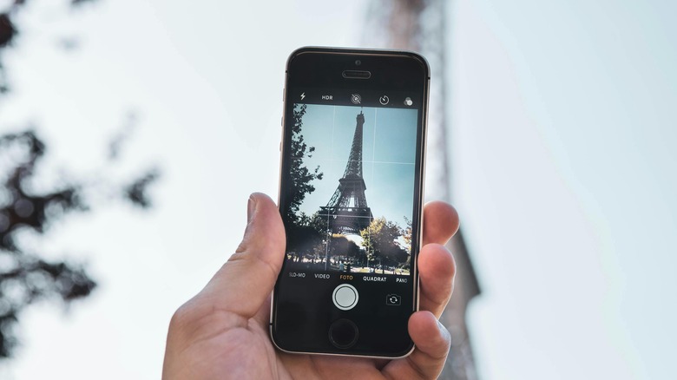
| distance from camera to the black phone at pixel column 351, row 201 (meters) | 0.36 |
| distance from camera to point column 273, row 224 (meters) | 0.34 |
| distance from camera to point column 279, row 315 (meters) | 0.35 |
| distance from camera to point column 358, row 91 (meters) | 0.37 |
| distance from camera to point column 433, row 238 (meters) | 0.37 |
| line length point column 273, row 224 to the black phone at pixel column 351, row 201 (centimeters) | 3 |
